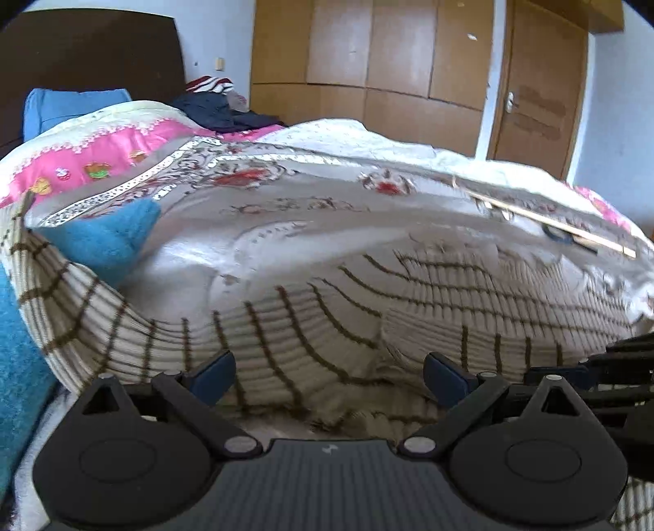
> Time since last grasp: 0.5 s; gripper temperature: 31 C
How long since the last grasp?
0.5 s
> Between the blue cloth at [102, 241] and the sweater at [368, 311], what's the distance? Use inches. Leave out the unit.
8.1
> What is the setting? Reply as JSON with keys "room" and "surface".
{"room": "bedroom", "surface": "bed"}
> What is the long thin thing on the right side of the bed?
A wooden stick
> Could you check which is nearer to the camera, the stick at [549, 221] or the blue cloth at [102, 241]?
blue cloth
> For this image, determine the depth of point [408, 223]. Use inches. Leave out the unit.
15.1
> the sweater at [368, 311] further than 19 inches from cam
Nope.
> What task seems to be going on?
The gripper seems to be handling or folding clothes.
